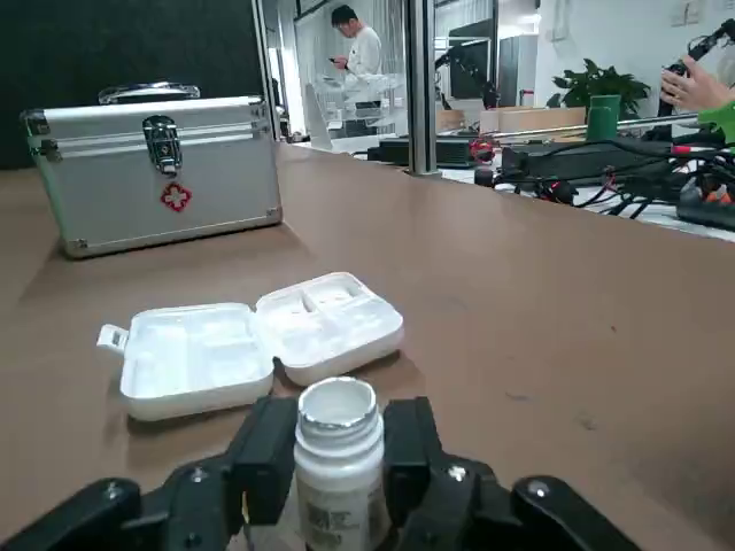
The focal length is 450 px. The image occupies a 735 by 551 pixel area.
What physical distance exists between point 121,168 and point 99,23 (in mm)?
1417

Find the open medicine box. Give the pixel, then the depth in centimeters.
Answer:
(254, 342), 27.1 centimeters

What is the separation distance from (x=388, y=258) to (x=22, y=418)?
0.984 ft

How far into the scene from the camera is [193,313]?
0.993ft

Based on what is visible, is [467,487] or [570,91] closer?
[467,487]

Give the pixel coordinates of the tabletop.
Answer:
(550, 333)

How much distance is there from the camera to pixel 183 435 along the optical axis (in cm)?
21.6

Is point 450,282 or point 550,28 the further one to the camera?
point 550,28

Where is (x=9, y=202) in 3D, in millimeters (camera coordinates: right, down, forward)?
(-740, -159, 902)

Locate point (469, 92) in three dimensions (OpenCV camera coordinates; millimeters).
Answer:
(1224, -2349, 5526)

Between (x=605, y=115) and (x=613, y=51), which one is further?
(x=613, y=51)

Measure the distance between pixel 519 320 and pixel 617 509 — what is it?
0.151m

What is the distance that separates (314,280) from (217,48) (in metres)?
1.705

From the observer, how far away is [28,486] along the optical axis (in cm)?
19.3

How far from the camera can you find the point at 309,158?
1209mm

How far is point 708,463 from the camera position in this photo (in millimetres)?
180

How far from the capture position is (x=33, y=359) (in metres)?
0.296

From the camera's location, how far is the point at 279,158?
129.5cm

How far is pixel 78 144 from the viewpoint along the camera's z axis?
45.5 centimetres
